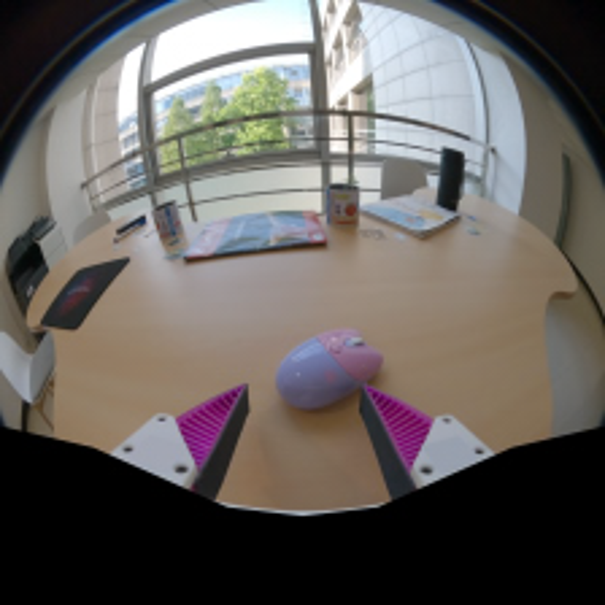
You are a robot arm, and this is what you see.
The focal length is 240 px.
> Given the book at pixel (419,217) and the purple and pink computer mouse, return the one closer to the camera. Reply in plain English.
Of the book at pixel (419,217) and the purple and pink computer mouse, nearest the camera position is the purple and pink computer mouse.
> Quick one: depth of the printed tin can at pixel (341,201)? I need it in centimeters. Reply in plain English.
Looking through the camera, the printed tin can at pixel (341,201) is about 44.4 cm away.
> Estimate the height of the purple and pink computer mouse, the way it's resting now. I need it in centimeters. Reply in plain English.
In this pose, the height of the purple and pink computer mouse is 4.1 cm.
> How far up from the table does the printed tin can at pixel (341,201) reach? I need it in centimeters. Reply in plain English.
The printed tin can at pixel (341,201) rises 8.2 cm from the table.
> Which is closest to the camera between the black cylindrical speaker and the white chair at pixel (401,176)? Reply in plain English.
Between the black cylindrical speaker and the white chair at pixel (401,176), the one that comes first in depth is the black cylindrical speaker.
